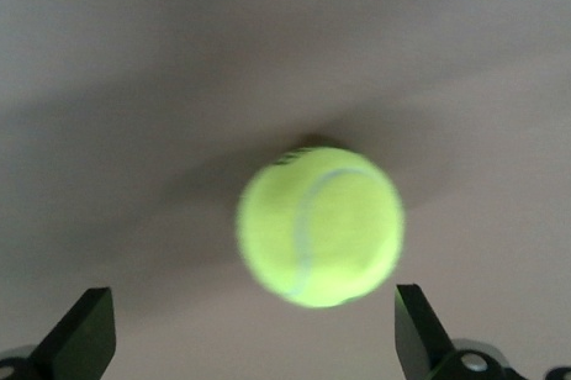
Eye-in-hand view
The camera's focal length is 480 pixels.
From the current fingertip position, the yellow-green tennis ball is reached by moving twenty-four millimetres right, twenty-two millimetres up and twenty-four millimetres forward.
